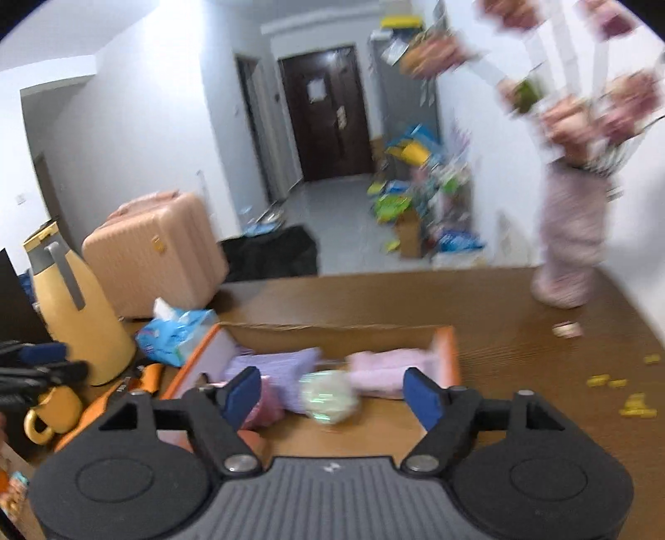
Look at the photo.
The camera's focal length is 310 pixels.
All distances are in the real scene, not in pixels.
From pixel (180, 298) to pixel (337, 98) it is four thousand three hundred forty-five millimetres.
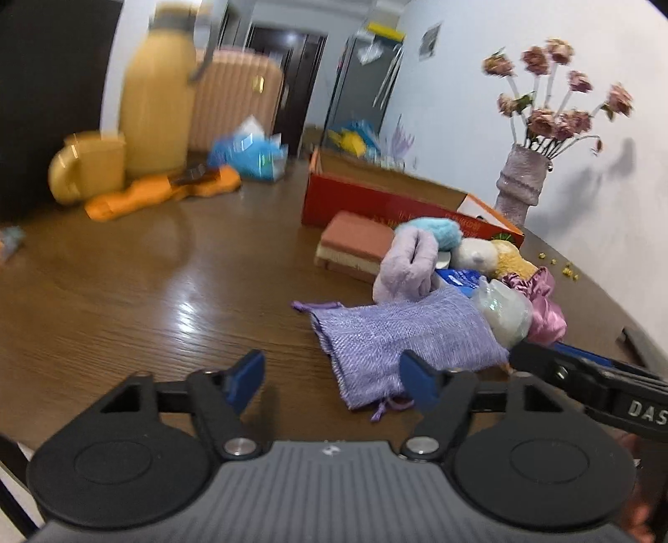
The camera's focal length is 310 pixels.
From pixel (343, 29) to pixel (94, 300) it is five thousand seventy-seven millimetres.
